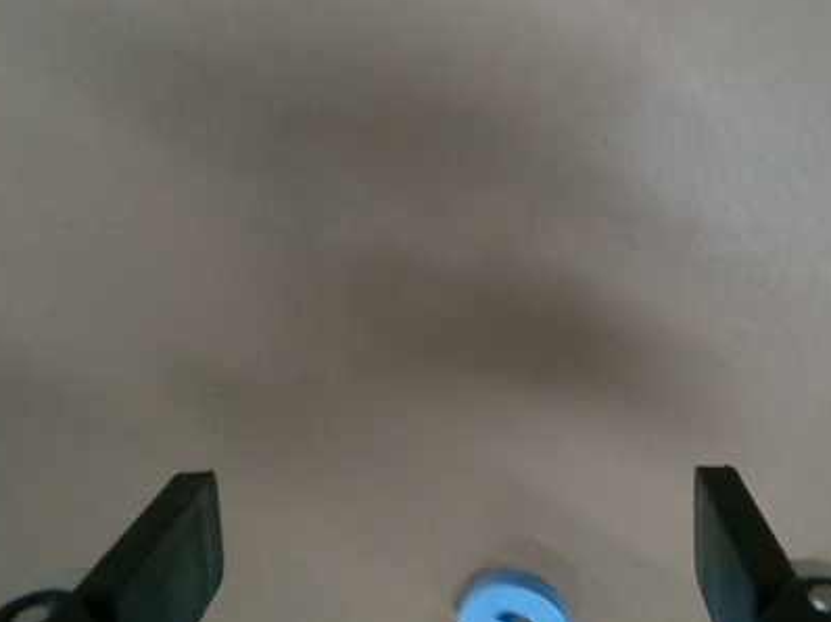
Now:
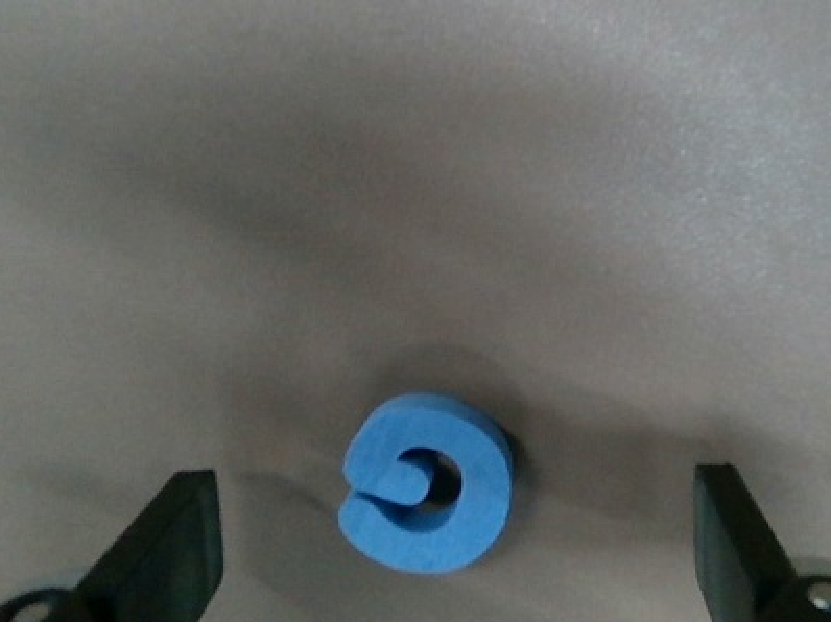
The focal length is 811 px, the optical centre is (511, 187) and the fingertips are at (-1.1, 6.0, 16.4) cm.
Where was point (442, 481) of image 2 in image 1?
out of view
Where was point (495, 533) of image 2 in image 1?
out of view
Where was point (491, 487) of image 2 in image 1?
out of view
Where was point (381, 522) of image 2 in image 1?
out of view
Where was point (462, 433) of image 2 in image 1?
[537, 603]
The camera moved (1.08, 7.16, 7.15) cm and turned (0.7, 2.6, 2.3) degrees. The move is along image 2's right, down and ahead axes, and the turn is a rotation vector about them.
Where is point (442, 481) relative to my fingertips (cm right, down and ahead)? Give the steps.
Match in image 1: out of view, so can't triangulate
Depth by eye ≈ 15.3 cm
Right of the camera = (x - centre x) * depth / focal length = (442 - 511) * 15.3 / 811 = -1.3 cm
Down from the camera = (y - centre y) * depth / focal length = (481 - 187) * 15.3 / 811 = 5.5 cm
Offset = (right, down, depth) - fingertips = (-1.3, 5.5, 15.3) - (-1.1, 6.0, 16.4) = (-0.2, -0.5, -1.1) cm
If I closed now, would that point be between the fingertips? yes
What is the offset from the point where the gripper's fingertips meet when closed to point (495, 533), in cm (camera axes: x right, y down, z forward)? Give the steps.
Match in image 1: out of view, so can't triangulate
Depth by eye ≈ 14.6 cm
Right of the camera = (x - centre x) * depth / focal length = (495 - 511) * 14.6 / 811 = -0.3 cm
Down from the camera = (y - centre y) * depth / focal length = (533 - 187) * 14.6 / 811 = 6.2 cm
Offset = (right, down, depth) - fingertips = (-0.3, 6.2, 14.6) - (-1.1, 6.0, 16.4) = (0.8, 0.2, -1.8) cm
If I closed now, would that point be between the fingertips? yes
